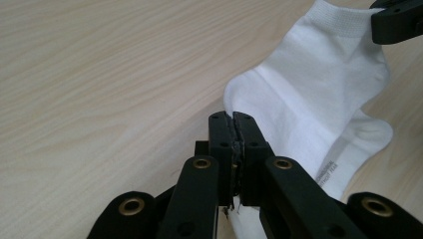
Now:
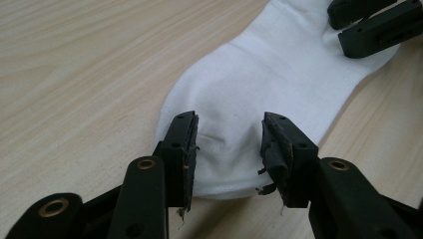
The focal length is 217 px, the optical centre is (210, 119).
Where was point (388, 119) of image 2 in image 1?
[367, 184]
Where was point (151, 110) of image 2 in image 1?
hidden
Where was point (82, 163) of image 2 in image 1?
hidden
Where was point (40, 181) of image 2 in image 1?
hidden
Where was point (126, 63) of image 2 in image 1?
[177, 125]
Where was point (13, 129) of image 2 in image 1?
[103, 175]
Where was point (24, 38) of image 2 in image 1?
[104, 100]
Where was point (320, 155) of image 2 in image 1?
hidden
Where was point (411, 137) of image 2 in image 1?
hidden
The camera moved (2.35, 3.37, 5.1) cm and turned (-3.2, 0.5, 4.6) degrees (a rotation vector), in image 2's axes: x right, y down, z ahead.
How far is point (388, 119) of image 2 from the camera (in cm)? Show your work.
In image 1: (367, 184)
Lens distortion: small
Corrected for the turn = (367, 184) rotated by (3.2, -0.5, -4.6) degrees = (366, 158)
Shift in y = 158 - 119 = 39 px
Pixels from centre = 158 - 119 = 39 px
Depth = (focal length * move down - pixels from centre * move ahead) / shift = (217 * 3.37 - 39 * 5.1) / 39 = (731.29 - 198.9) / 39 = 532.39 / 39 = 13.7 cm
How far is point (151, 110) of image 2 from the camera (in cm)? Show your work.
In image 1: hidden, so can't triangulate
Depth by eye ~ 12.3 cm
